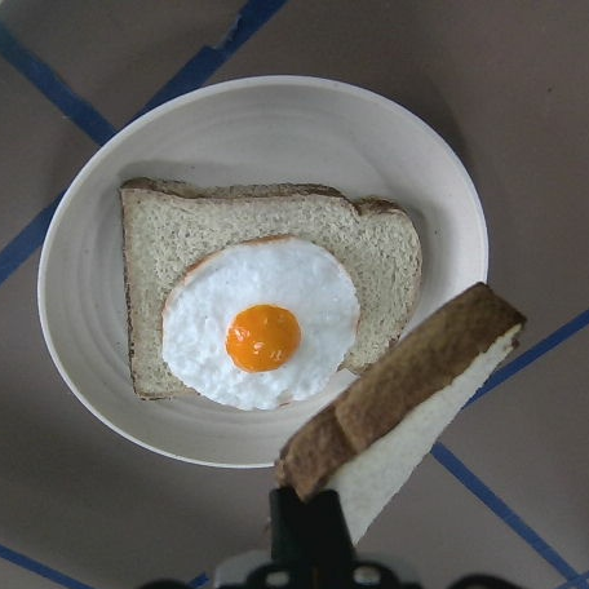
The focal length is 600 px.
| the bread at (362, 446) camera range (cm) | 14.8 |
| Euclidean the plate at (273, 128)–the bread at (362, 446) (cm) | 13.8 |
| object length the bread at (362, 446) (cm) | 6.9 |
